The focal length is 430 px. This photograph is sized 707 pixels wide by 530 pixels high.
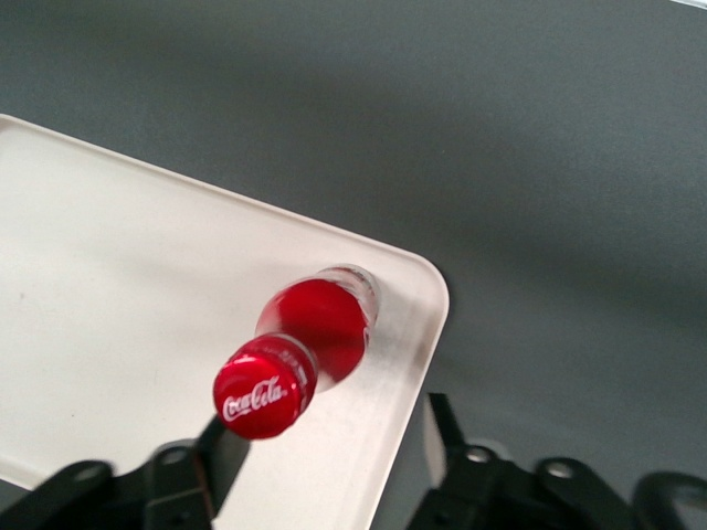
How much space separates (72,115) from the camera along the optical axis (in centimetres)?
31.8

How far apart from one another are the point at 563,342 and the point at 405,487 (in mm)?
158

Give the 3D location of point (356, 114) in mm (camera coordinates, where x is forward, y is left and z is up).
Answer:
(305, 2, 109)

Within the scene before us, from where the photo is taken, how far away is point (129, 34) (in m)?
0.312

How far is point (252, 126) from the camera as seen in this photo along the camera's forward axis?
0.310 metres

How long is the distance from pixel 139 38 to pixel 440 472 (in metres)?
0.351

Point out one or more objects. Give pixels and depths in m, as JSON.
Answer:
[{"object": "bottle", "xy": [319, 325], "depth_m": 0.184}]

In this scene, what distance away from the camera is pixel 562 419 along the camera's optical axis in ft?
1.004

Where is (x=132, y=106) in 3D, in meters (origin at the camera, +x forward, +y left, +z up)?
(0.315, 0.169, 0.119)

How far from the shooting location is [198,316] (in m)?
0.319

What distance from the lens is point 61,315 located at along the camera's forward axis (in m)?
0.326

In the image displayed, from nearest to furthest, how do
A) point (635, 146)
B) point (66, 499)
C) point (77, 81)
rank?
point (66, 499), point (635, 146), point (77, 81)

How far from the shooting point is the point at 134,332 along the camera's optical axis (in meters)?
0.323

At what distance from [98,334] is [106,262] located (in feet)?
0.184

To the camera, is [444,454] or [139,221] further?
[139,221]

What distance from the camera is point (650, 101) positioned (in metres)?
0.291

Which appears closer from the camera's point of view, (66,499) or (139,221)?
(66,499)

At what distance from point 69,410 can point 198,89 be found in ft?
0.874
